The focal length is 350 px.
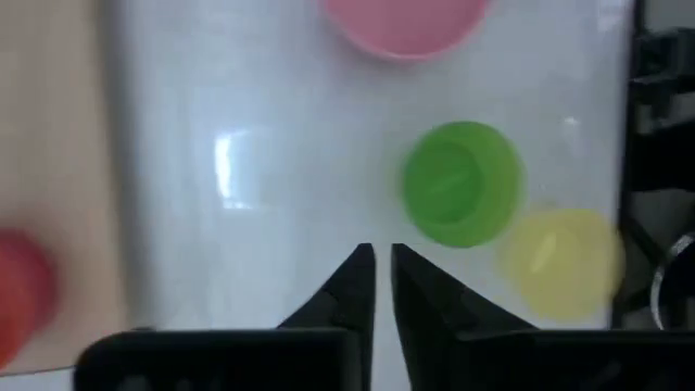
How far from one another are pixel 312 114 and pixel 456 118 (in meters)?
0.150

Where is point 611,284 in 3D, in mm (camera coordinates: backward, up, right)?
(-413, -101, 310)

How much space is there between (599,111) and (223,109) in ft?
1.325

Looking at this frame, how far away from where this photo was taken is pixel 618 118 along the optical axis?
39.4 centimetres

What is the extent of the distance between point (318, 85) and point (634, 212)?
39.2cm

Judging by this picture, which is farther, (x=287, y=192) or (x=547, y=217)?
(x=547, y=217)

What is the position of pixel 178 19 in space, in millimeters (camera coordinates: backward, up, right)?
(-316, 163, -156)

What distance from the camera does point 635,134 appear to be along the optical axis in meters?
0.394

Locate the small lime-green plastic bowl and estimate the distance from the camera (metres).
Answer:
(462, 200), 0.375 metres

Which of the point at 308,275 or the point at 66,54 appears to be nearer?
the point at 66,54

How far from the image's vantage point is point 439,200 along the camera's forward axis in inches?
14.61

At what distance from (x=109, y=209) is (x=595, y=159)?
0.489 meters

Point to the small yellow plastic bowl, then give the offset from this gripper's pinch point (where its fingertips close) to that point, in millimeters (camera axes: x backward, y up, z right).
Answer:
(561, 264), offset (-292, -56, 233)

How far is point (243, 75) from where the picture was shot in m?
0.330

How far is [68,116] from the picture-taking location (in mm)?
268

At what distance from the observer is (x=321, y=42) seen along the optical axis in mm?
337

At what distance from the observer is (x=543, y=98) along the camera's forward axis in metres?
0.379

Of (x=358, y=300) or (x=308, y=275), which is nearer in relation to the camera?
(x=358, y=300)

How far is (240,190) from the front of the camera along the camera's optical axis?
0.340m
